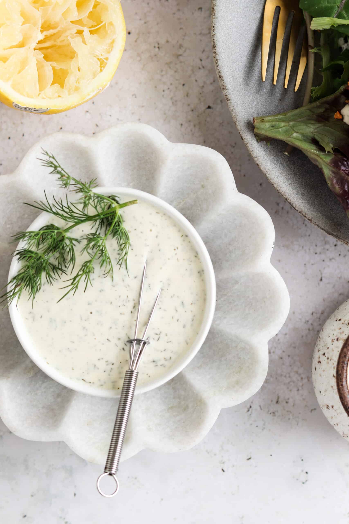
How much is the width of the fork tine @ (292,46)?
~0.4 cm
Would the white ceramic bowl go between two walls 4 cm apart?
no
